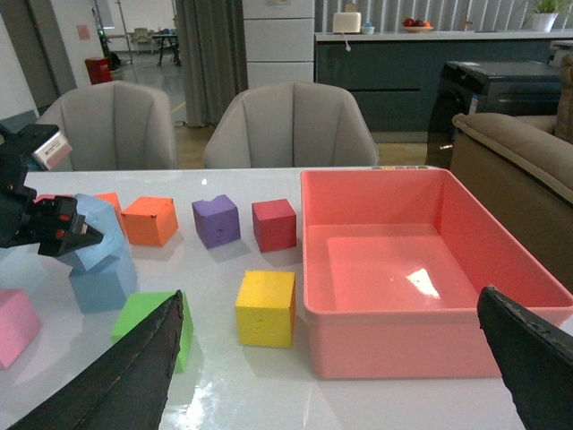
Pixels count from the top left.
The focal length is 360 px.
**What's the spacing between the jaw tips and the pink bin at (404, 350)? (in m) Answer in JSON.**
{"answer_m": 0.280}

